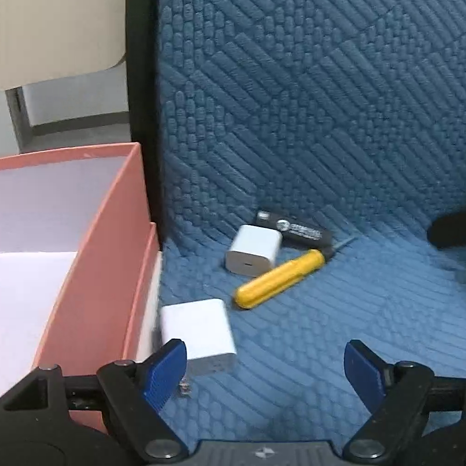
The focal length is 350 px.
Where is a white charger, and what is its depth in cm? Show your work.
Pixel: (199, 325)
Edge pixels: (192, 302), (204, 374)
Apparent size = sqrt((204 - 192)^2 + (374 - 302)^2) = 73 px
True size: about 5.7 cm
Distance = focal length * true size / apparent size = 350 * 5.7 / 73 = 27.3 cm
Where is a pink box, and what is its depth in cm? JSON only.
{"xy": [27, 260], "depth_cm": 32.3}
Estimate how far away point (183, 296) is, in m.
0.306
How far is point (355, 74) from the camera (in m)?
0.276
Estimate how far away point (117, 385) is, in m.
0.084
